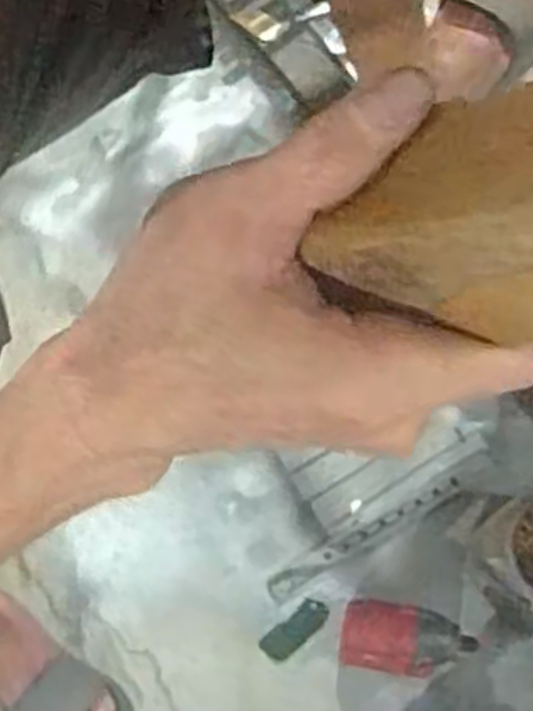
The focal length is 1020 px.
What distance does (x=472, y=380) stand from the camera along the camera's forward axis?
25.7 cm

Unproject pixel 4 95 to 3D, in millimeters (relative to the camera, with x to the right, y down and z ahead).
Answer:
(-138, -138, 544)

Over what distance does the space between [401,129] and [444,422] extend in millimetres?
1240

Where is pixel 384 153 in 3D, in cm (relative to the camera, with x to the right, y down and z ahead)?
(2.9, -5.0, 24.7)

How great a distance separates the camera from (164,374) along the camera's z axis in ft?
0.89

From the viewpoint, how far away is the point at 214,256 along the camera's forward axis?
0.26 metres

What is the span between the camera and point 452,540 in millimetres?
1400

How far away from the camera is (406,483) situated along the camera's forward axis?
1450mm

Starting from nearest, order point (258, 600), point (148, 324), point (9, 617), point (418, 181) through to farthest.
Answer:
point (418, 181), point (148, 324), point (9, 617), point (258, 600)

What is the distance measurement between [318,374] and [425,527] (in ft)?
3.94

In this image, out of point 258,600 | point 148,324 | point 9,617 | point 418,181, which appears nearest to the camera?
point 418,181

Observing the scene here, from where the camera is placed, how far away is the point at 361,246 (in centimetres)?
24.5

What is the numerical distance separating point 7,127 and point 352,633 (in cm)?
75.7

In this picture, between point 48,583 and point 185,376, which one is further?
point 48,583

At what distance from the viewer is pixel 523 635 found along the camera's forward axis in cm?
135.9

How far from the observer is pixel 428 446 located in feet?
4.81

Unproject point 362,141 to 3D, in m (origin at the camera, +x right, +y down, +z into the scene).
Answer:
(0.024, -0.052, 0.244)

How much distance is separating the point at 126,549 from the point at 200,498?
0.12m

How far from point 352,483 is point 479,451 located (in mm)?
186

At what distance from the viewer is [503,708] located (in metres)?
1.36

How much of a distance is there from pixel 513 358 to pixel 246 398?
69 mm

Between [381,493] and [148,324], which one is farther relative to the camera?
[381,493]

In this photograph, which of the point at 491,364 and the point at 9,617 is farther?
the point at 9,617
